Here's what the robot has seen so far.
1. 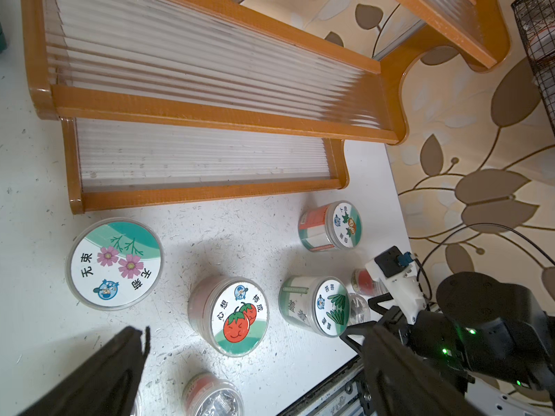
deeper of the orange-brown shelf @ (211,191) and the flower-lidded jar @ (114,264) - the orange-brown shelf
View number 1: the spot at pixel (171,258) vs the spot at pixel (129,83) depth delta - 5.4 inches
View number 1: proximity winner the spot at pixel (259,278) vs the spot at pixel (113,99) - the spot at pixel (113,99)
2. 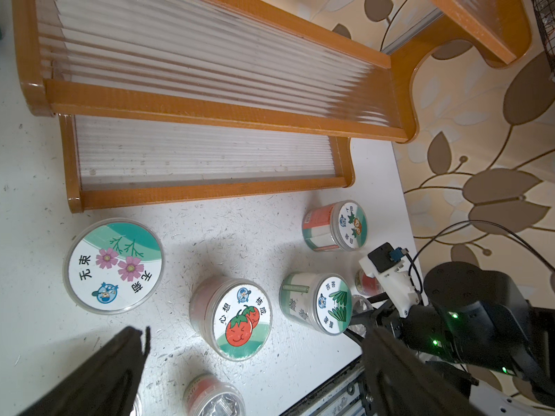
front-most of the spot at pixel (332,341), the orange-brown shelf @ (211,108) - the orange-brown shelf @ (211,108)
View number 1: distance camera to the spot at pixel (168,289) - 12.1 inches
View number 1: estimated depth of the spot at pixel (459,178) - 26.8 inches
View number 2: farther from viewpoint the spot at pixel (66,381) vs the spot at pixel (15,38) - the spot at pixel (15,38)
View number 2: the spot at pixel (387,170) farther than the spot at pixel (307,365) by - 10.3 inches
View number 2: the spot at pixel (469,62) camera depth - 25.3 inches
